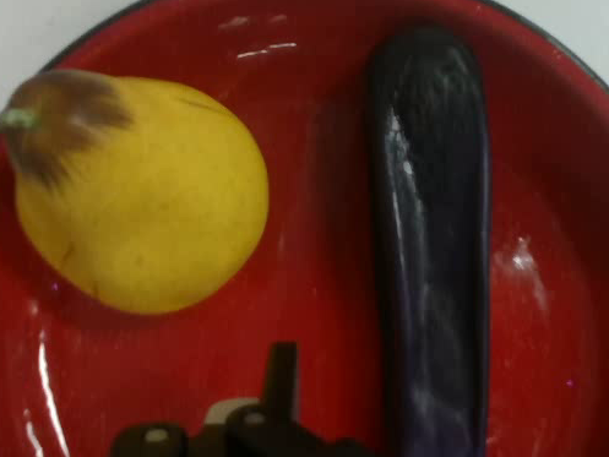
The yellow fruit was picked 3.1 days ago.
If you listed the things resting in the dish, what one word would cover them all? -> Produce
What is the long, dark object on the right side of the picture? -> It is a glossy dark purple eggplant.
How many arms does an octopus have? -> An octopus has eight arms.
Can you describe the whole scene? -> A red dish with a dark rim sits on a pale surface. Inside it are a rounded yellow fruit with a brown patch around its stem and a long, shiny dark purple eggplant. Part of a black gripper shows at the bottom edge.
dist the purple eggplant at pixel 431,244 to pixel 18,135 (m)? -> 0.122 metres.
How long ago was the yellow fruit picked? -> The yellow fruit was picked 3.1 days ago.
